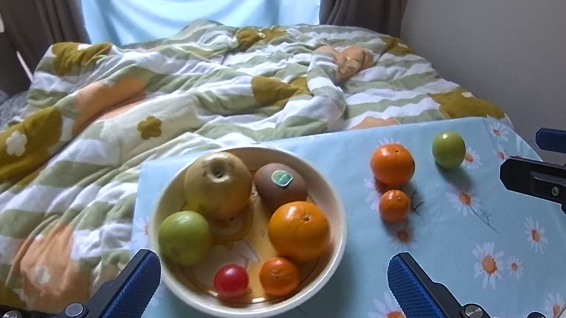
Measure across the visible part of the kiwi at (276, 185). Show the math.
Physical span ≈ 4.9 cm
Edges: (257, 192), (301, 176)
Apparent span = √((301 - 257)² + (192 - 176)²) = 47 px
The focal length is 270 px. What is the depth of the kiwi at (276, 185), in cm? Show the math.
Distance = focal length · physical span / apparent span = 270 · 4.9 / 47 = 28.1 cm
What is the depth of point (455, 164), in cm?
32.7
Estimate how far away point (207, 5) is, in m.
1.21
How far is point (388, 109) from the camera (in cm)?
70.7
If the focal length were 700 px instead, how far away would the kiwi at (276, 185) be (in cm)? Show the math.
Distance = focal length · physical span / apparent span = 700 · 4.9 / 47 = 73.0 cm
